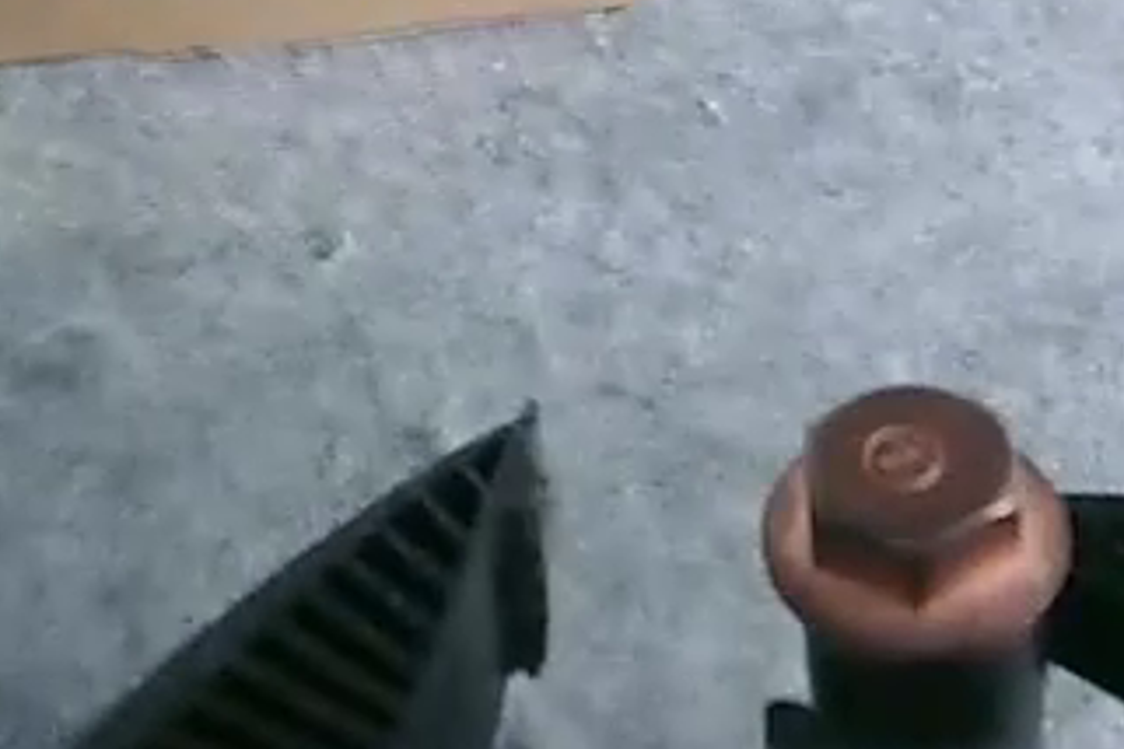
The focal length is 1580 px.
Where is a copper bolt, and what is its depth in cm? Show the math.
Position in the image: (915, 537)
Edges: (804, 455), (1040, 612)
Size in the image = √((1040 − 804)² + (612 − 455)²) = 283 px
Real size ≈ 1.8 cm
Depth = focal length × real size / size in the image = 1580 × 1.8 / 283 = 10.0 cm
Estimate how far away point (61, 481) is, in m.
0.219
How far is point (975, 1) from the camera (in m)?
0.363
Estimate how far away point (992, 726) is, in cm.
10.4
